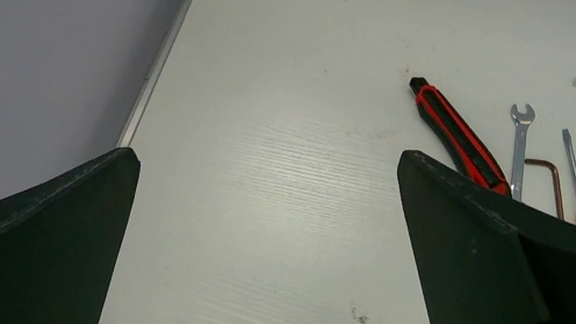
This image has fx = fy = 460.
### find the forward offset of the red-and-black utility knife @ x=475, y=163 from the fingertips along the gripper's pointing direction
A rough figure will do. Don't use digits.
Seventeen centimetres

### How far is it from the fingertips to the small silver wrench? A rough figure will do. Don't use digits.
Forty-four centimetres

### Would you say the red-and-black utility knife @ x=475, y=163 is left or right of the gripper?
Right

